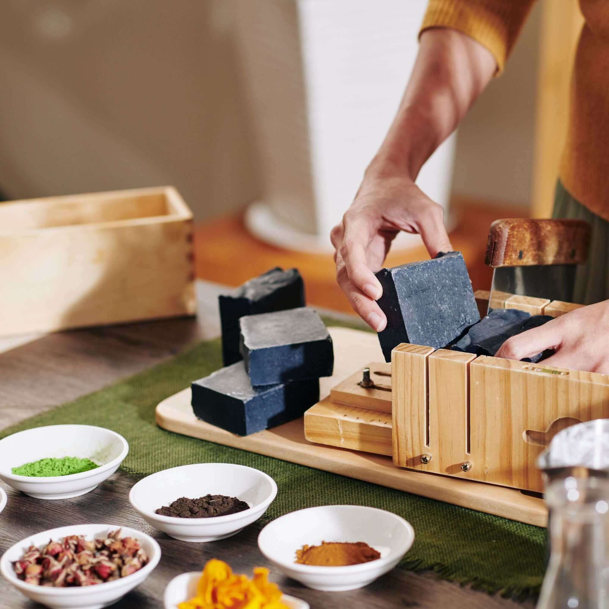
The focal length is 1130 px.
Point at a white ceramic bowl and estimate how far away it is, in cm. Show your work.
Position in the image: (336, 530)
Edges: (258, 546), (413, 541)
Span in the image = √((413 - 258)² + (546 - 541)²) = 155 px
True span ≈ 9.7 cm
Distance from the camera = focal length × true span / span in the image = 1130 × 9.7 / 155 = 70.7 cm
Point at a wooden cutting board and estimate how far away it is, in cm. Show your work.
Position in the image: (345, 458)
Edges: (162, 400), (543, 504)
Span in the image = √((543 - 162)² + (504 - 400)²) = 395 px
True span ≈ 28.9 cm
Distance from the camera = focal length × true span / span in the image = 1130 × 28.9 / 395 = 82.7 cm
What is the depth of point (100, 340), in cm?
111.1
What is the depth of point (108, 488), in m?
0.805
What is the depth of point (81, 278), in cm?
112.5
